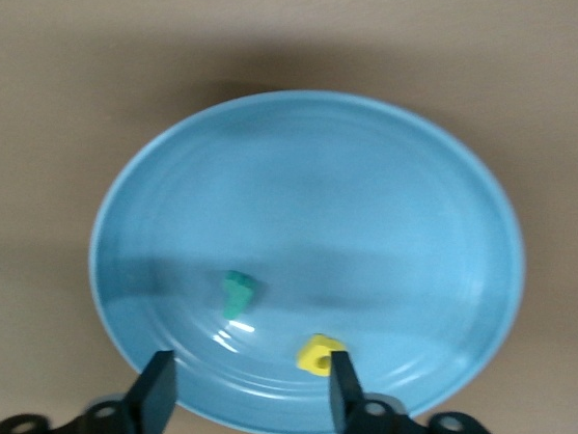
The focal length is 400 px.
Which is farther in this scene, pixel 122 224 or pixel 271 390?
pixel 271 390

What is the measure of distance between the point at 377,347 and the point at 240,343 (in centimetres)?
7.7

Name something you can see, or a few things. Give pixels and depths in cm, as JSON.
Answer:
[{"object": "small teal letter", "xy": [240, 292], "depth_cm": 20.5}, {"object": "yellow letter", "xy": [321, 354], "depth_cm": 22.4}]

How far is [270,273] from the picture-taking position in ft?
0.68

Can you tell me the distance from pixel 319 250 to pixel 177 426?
0.17 meters

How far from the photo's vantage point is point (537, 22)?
15.5cm

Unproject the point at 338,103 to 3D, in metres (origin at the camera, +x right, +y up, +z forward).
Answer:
(0.019, 0.043, 0.152)

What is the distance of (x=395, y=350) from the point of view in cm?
22.5

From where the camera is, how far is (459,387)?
20.8 centimetres

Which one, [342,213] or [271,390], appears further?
[271,390]

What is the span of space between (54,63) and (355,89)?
0.13 meters

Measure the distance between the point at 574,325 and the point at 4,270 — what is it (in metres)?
0.32

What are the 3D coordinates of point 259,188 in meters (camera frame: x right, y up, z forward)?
(-0.013, 0.013, 0.185)

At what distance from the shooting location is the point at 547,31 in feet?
0.51

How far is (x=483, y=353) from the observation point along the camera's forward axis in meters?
0.20

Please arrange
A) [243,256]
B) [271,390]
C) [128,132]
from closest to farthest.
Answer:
[128,132]
[243,256]
[271,390]

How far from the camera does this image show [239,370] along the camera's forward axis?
0.768 ft

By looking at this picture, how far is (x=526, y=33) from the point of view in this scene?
0.514ft
